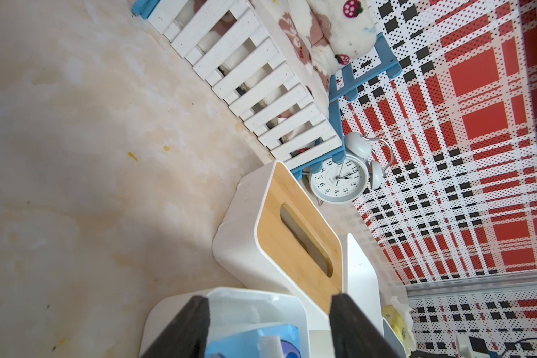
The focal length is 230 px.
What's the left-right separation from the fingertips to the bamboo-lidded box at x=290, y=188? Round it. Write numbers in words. Three centimetres to the right.
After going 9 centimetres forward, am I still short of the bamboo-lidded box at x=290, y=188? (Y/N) Y.
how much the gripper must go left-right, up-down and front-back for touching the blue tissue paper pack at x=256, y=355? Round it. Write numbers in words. One centimetre to the left, seven centimetres down, two centimetres forward.
